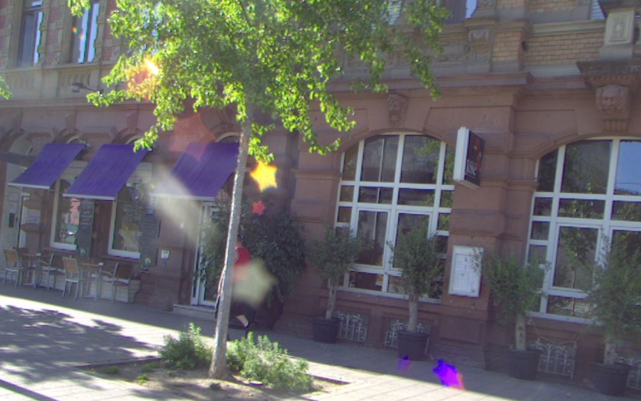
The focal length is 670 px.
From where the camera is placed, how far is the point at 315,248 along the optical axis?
39.8 feet

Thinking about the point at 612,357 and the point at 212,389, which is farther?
the point at 612,357

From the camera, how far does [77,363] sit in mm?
7741

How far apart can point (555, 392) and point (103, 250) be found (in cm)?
1123

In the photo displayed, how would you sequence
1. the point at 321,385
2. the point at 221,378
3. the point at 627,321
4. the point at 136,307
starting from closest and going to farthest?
the point at 221,378 → the point at 321,385 → the point at 627,321 → the point at 136,307

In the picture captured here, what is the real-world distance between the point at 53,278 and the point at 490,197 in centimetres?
1116

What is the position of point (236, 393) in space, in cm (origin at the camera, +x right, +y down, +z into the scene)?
(-91, 202, 714)

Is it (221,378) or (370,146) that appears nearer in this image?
(221,378)

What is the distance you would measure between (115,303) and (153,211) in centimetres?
217

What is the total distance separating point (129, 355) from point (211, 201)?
4591 millimetres

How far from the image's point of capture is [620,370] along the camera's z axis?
9.25m

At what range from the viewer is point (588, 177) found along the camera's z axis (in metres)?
16.0

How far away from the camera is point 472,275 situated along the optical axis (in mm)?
10836

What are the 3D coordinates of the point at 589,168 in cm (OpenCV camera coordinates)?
(611, -67, 1538)

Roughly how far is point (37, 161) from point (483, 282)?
1190 centimetres

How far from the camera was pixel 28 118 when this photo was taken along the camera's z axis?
59.7ft

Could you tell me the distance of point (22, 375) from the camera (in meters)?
6.82

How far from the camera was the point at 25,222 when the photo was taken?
19.1m

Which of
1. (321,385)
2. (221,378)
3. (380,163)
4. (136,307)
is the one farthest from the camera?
(380,163)

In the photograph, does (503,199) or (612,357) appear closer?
(612,357)

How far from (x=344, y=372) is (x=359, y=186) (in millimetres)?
4450

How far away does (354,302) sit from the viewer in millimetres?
12058

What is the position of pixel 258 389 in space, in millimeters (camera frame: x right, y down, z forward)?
(-706, 2059, 7464)
